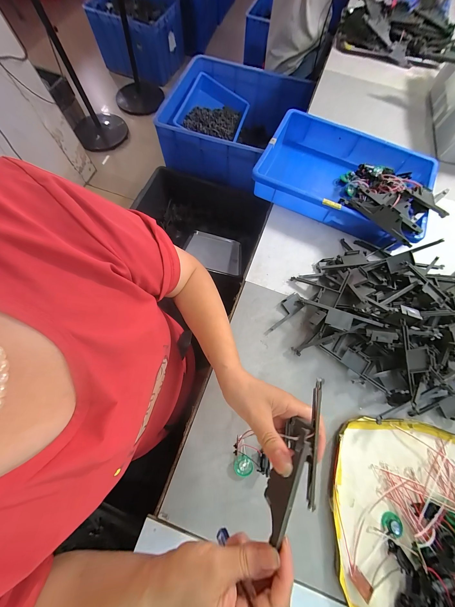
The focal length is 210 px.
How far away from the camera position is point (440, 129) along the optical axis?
590 millimetres

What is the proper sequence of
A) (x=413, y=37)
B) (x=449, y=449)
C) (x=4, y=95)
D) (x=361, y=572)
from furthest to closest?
(x=4, y=95) > (x=413, y=37) > (x=449, y=449) > (x=361, y=572)

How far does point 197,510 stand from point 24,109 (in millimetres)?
1690

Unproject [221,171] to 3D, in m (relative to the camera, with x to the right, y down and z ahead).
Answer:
(-0.026, -0.551, 0.867)

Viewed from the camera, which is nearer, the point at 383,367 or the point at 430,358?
the point at 430,358

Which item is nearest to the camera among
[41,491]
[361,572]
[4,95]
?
[41,491]

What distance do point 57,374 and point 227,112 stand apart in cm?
120.2

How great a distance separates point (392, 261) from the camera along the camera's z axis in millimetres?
372

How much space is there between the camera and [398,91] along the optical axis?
648 millimetres

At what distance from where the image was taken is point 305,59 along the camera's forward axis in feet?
3.336

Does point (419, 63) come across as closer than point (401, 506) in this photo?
No

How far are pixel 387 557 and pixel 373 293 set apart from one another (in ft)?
1.246

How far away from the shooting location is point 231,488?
0.313 meters

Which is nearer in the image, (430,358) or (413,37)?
(430,358)

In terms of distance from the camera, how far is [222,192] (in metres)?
0.939

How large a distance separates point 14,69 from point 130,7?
1249 millimetres

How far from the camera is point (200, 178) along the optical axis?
899 millimetres

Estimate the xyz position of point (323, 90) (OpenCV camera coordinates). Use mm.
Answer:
(313, -696, 677)

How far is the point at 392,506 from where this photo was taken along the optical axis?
31.2 centimetres

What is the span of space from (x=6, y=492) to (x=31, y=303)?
13.5cm

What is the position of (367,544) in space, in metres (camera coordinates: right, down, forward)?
(0.202, 0.347, 0.298)

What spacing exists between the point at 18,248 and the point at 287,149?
637 millimetres

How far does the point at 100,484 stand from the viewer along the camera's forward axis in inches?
8.28
